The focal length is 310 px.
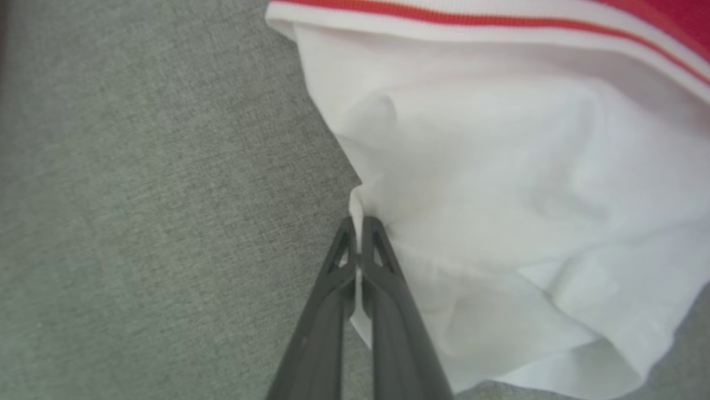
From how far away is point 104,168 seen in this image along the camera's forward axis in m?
0.096

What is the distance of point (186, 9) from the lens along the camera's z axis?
0.306ft

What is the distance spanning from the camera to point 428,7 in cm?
7.8

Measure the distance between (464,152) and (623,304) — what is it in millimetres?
62

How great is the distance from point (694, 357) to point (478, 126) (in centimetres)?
10.6

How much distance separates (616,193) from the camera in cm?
8.1

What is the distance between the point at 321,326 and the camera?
65 mm

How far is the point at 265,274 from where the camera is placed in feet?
0.313

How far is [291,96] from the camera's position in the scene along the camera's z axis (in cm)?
9.1

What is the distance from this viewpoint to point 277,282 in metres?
0.095

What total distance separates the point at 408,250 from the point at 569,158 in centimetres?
4.8

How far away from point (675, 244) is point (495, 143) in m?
0.062

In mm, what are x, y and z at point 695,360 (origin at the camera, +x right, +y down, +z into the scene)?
(110, 52, 94)

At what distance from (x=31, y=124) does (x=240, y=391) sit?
111 mm

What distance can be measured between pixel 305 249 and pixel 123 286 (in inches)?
2.34

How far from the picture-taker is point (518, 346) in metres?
0.088

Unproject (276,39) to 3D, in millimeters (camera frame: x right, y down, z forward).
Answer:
(-24, -48, 91)

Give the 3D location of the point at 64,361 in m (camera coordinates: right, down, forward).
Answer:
(-0.097, 0.054, 0.099)
